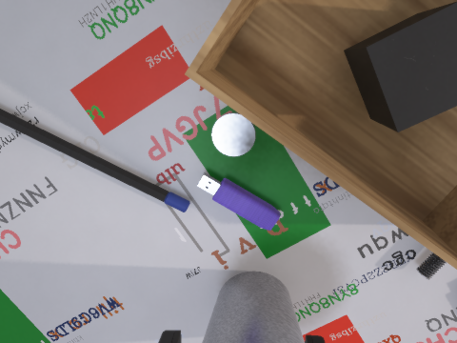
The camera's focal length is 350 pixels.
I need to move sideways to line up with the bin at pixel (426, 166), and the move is 0.11 metres to the right.
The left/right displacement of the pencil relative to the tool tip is 0.10 metres to the left.
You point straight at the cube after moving 0.07 metres to the right and 0.09 metres up.
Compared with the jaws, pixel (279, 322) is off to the right.
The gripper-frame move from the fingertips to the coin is 0.01 metres to the left, 0.05 metres up and 0.10 metres forward.
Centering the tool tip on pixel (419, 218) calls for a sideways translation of 0.11 metres to the right.
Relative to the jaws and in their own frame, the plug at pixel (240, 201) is 0.00 metres to the left, 0.01 metres up and 0.10 metres forward.
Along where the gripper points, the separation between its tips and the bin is 0.10 metres.
